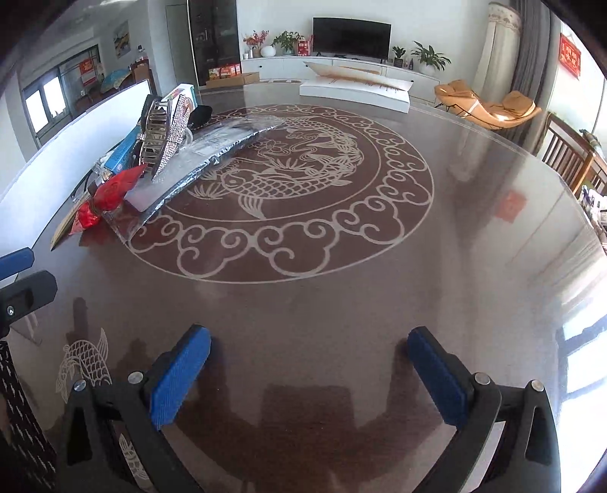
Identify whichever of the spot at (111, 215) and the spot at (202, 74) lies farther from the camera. The spot at (202, 74).
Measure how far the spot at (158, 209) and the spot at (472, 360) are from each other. 0.256 m.
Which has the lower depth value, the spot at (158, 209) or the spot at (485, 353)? The spot at (485, 353).
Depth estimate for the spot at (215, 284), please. 0.134 m.
